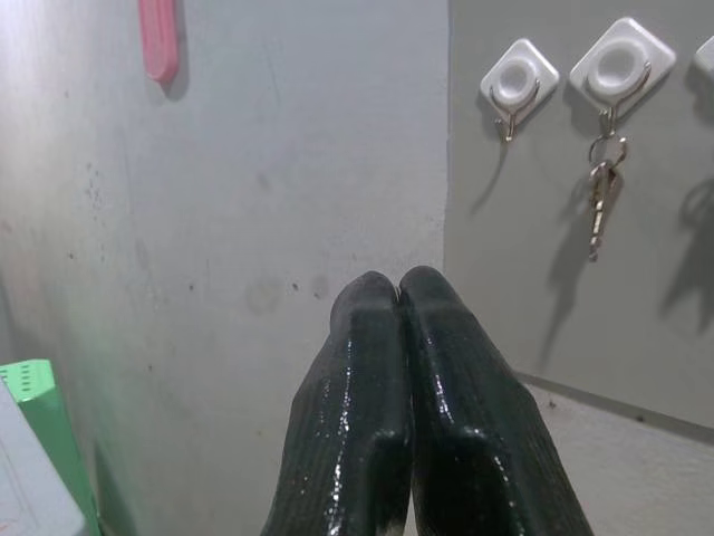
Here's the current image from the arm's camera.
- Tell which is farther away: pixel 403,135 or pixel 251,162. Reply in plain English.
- Pixel 251,162 lies farther out.
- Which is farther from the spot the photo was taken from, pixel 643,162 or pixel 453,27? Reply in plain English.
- Pixel 453,27 is further away.
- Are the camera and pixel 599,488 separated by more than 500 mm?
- No
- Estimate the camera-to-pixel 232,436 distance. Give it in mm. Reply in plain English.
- Looks like 645 mm.
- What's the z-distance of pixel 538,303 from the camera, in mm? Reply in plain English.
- I'd estimate 307 mm.
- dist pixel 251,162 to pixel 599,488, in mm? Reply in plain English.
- The distance is about 436 mm.
